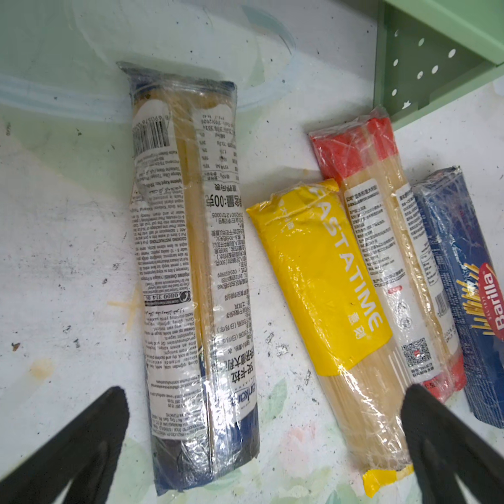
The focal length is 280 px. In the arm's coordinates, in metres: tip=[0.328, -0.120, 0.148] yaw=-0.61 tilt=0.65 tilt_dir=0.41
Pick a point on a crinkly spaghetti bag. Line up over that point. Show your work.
Crinkly spaghetti bag: at (499, 389)
Going straight down, the gripper lands at: (206, 336)
Error right in the picture ≈ 0.317 m
Error up in the picture ≈ -0.081 m
Picture right, in the arm's axes = (cos(yaw), sin(yaw)) = (cos(-0.61), sin(-0.61)) = (0.820, -0.573)
Picture up, in the arm's axes = (-sin(yaw), cos(yaw)) = (0.573, 0.820)
Move = error right × picture right + error up × picture up = 0.317 × (0.820, -0.573) + (-0.081) × (0.573, 0.820) = (0.214, -0.248) m
Goal = tip + move = (0.328, -0.120) + (0.214, -0.248) = (0.542, -0.368) m
Distance to move = √(0.214² + (-0.248)²) = 0.328 m
Already lined up (within 0.02 m)? 0.328 ≥ 0.02, so no
